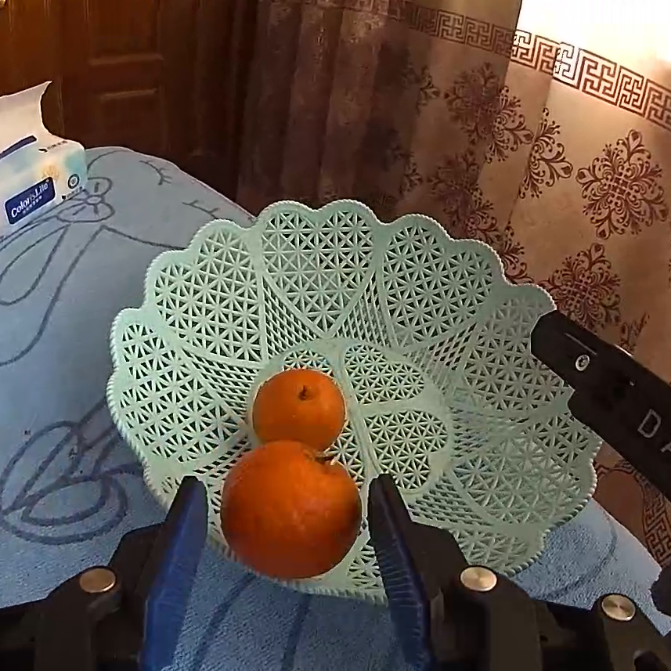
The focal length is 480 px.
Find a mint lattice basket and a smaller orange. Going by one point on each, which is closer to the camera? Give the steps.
Mint lattice basket: at (371, 286), depth ≈ 27.6 cm
Smaller orange: at (297, 408), depth ≈ 19.5 cm
Compare the depths: 19.5 < 27.6
Closer: smaller orange
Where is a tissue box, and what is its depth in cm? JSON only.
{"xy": [1, 193], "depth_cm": 29.3}
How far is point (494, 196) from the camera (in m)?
0.599
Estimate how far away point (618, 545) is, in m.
0.189
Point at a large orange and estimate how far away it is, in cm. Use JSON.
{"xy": [290, 509], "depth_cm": 9.8}
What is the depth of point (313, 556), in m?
0.102
